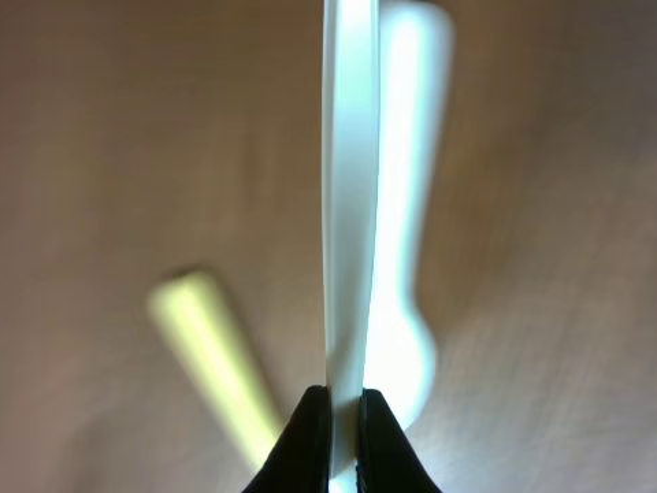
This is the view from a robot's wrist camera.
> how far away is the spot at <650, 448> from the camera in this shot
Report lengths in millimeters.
roughly 148 mm
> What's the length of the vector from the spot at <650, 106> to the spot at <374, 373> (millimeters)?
roughly 136 mm
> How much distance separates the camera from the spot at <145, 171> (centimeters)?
roughly 21.6 cm
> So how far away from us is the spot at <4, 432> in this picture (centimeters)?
roughly 29.3 cm
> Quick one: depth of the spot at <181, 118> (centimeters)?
roughly 20.4 cm
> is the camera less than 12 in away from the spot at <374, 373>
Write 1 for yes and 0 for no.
1
